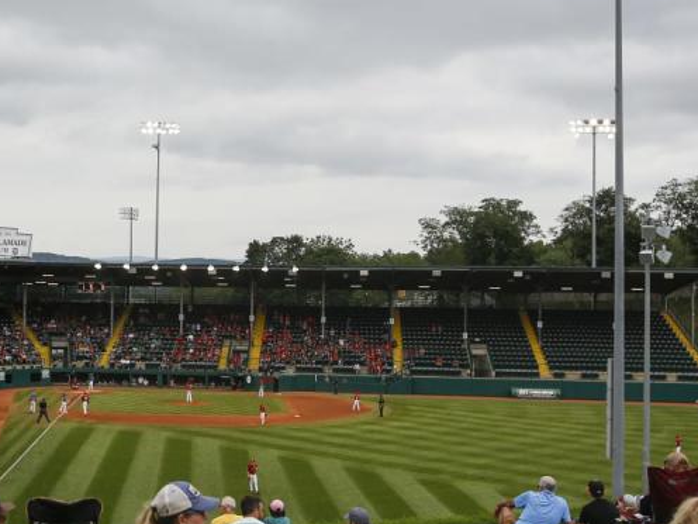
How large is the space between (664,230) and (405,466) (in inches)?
404

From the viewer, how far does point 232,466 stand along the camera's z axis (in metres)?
29.8

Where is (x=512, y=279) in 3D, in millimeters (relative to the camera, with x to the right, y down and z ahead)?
(9569, 1066, 64966)

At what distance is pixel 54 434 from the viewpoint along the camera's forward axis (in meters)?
35.6

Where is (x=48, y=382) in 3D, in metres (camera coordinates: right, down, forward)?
(-16.98, 6.89, 57.11)

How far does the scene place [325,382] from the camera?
57.9 meters

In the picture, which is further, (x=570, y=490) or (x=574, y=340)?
(x=574, y=340)

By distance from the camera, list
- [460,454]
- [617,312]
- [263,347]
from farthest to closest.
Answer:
[263,347]
[460,454]
[617,312]

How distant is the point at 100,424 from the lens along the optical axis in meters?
39.1

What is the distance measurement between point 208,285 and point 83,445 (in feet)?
123

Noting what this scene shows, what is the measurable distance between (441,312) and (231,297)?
14611 millimetres

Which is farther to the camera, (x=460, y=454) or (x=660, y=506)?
(x=460, y=454)

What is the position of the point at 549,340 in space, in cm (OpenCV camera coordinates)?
(1206, 483, 6723)

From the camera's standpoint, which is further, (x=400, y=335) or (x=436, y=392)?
(x=400, y=335)

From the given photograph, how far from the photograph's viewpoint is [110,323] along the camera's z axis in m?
67.5

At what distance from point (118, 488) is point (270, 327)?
43561 millimetres

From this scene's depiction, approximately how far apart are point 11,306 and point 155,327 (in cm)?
1042

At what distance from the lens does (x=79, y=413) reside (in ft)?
141

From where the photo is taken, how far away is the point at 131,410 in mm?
44559

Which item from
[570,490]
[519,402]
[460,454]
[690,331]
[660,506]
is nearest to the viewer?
[660,506]

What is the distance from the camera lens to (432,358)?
211ft

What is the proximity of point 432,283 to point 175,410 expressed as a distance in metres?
25.6

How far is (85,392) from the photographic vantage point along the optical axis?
4988 cm
